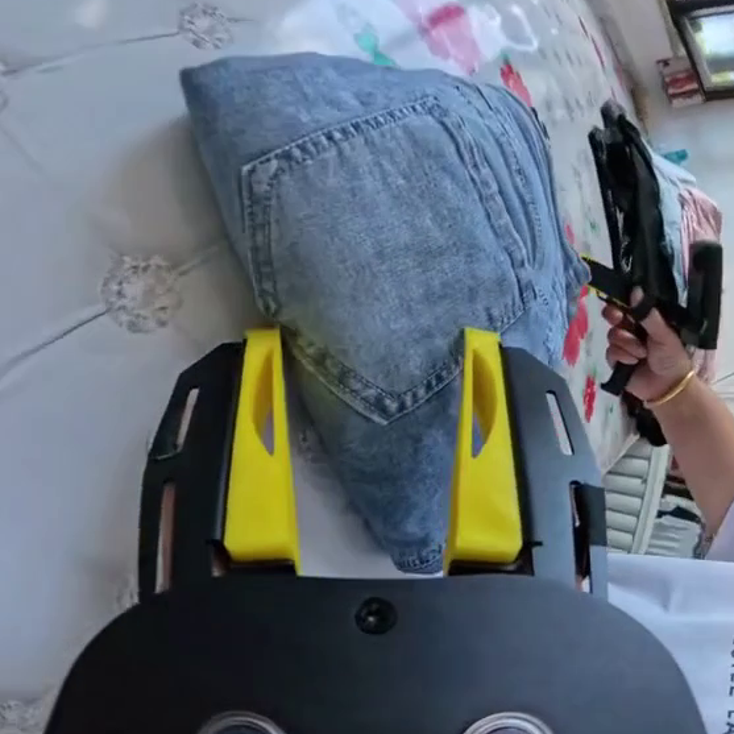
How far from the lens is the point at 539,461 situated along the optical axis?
0.079m

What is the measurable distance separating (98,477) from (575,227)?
57.7 cm

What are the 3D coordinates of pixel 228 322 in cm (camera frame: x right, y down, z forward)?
(-5.5, -1.7, 14.0)

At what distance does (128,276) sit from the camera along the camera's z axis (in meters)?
0.115

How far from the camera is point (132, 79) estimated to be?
0.112 metres

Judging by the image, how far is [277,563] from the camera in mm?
65

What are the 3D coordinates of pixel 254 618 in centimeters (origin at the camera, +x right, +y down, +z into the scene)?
(-1.7, 3.9, 4.9)

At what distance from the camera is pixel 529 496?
2.85 inches

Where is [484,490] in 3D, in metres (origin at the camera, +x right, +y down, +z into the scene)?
(0.024, 0.027, 0.074)

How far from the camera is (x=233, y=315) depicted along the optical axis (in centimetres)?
14.1

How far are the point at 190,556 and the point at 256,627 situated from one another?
23 mm

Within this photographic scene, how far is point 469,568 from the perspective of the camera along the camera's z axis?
65 millimetres

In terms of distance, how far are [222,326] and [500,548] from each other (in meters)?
0.122

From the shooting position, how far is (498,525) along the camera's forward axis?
0.068 m

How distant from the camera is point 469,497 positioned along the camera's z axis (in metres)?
0.073

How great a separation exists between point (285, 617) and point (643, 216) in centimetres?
87.4

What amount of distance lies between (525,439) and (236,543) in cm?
6.7
